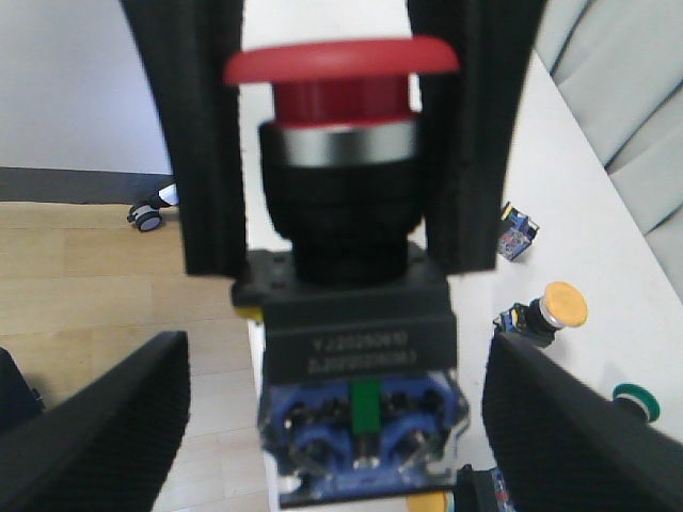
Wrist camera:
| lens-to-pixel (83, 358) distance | 1064 millimetres. |
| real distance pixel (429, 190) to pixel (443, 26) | 29 millimetres. |
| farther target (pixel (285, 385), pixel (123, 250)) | Pixel (123, 250). |
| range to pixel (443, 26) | 94 millimetres. |
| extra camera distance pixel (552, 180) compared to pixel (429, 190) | 473 millimetres. |
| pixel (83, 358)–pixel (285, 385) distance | 1108 millimetres. |
